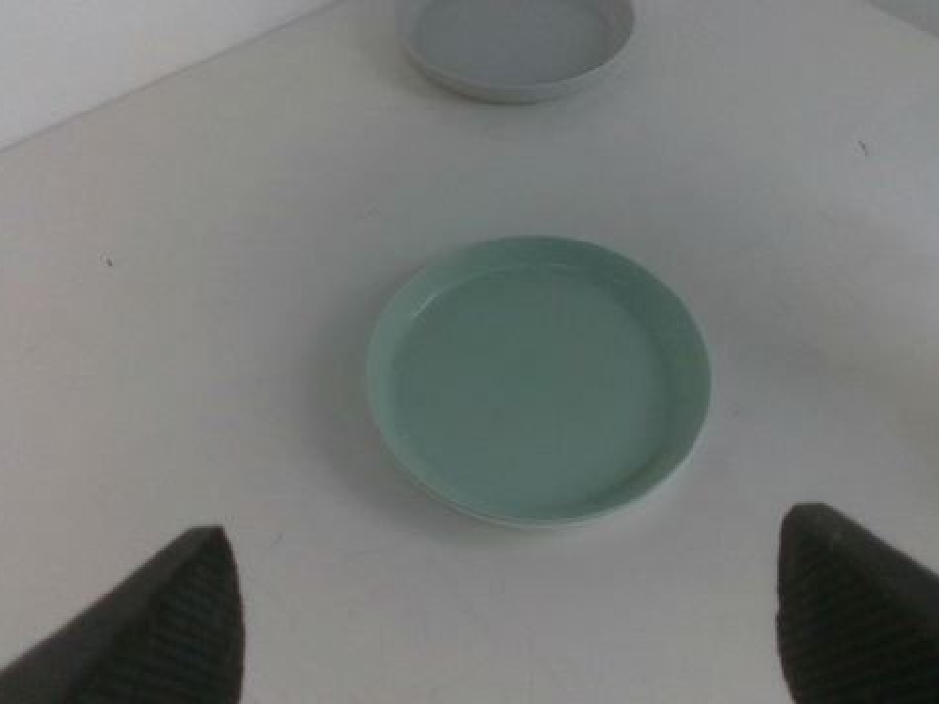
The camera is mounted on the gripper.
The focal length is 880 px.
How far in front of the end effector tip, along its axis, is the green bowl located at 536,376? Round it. Approximately 35 centimetres.
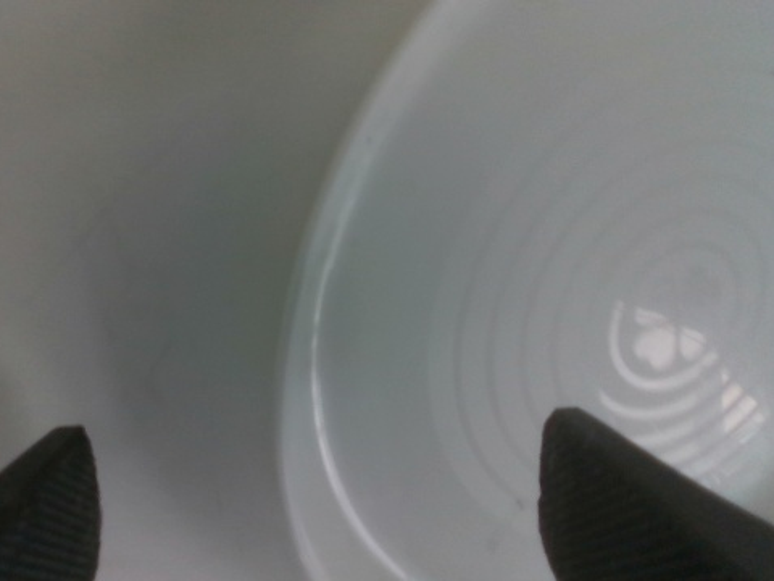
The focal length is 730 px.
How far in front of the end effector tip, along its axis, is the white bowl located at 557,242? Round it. Approximately 4 centimetres.
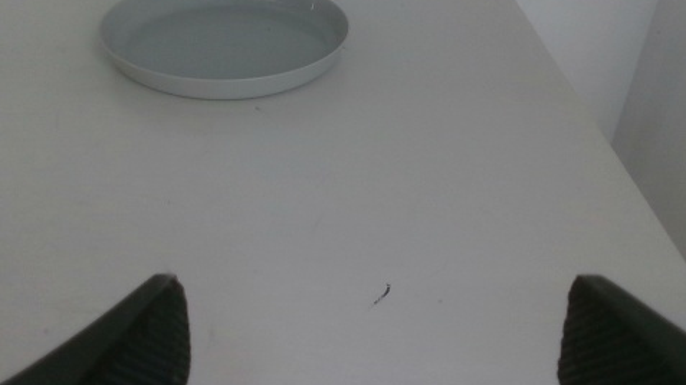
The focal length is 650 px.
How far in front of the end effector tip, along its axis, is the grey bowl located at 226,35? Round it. Approximately 43 centimetres.
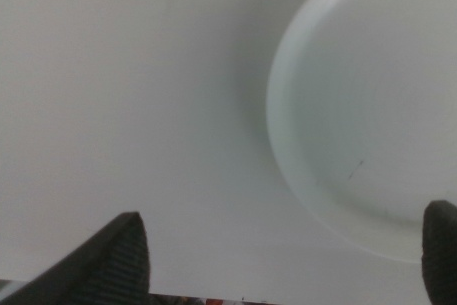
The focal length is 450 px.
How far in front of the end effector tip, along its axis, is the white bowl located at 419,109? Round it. Approximately 15 centimetres.
